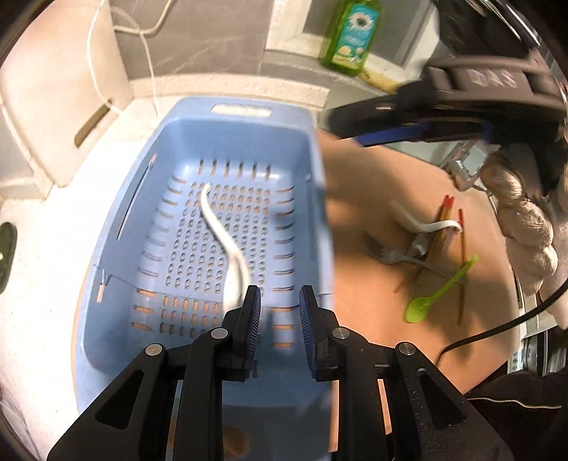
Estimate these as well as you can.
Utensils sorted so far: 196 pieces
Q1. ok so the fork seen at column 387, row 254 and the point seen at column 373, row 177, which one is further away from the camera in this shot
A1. the point seen at column 373, row 177

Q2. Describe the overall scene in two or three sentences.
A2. A blue plastic basket with slots in its base sits beside a brown surface where several utensils are lying. A green bottle stands at the back near a pale frame. Black gripper jaws reach in from the bottom edge, and another black gripper with a gloved hand is at the right.

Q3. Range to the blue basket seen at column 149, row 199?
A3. around 195 millimeters

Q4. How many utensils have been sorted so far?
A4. 196 pieces

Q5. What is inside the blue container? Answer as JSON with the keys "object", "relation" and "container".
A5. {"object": "white spoon", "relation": "in", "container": "blue basket"}

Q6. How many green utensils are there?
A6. One

